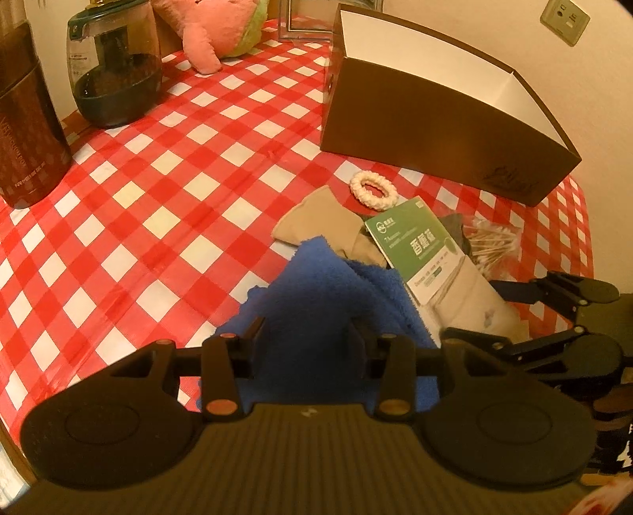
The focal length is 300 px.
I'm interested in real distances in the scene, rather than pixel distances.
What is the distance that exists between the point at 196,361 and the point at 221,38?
430 mm

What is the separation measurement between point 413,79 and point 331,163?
0.416 ft

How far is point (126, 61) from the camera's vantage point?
0.24 meters

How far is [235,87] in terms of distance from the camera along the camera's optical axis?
0.36 metres

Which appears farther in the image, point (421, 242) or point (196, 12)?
point (196, 12)

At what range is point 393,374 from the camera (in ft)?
0.24

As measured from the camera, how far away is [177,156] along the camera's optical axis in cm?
28.3

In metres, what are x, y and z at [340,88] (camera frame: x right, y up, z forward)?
(0.029, 0.149, 0.242)

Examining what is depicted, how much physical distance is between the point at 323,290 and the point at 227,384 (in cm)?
10.7

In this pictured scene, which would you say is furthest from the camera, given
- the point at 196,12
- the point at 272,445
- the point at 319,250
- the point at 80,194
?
the point at 196,12

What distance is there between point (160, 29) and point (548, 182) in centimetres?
62.8

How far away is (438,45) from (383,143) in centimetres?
27.3

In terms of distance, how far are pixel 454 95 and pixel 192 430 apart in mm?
303

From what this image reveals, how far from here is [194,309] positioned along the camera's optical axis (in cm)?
21.2

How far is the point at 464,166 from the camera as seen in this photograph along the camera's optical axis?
1.014ft

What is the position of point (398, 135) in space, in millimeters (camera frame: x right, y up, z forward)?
(94, 122, 284)

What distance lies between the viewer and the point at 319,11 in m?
0.42

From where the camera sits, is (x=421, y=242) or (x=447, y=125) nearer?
(x=421, y=242)

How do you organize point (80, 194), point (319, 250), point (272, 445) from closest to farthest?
point (272, 445) < point (319, 250) < point (80, 194)

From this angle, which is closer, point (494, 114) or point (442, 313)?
point (442, 313)

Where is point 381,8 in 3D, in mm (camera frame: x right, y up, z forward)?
(148, 498, 439)

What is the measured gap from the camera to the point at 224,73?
37.0cm

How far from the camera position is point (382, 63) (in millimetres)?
416
